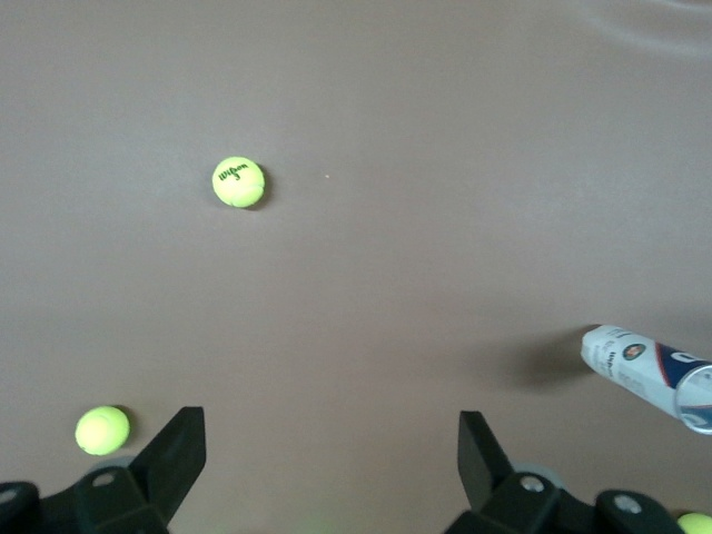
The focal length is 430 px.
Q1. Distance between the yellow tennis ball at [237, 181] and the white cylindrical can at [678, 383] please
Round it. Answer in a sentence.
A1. Between the yellow tennis ball at [237, 181] and the white cylindrical can at [678, 383], the distance is 22 in.

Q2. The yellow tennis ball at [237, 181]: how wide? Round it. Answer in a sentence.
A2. The width across the yellow tennis ball at [237, 181] works out to 3 in.

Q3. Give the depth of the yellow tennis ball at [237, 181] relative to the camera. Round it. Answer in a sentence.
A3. Seen from the camera, the yellow tennis ball at [237, 181] lies at a depth of 22 in.

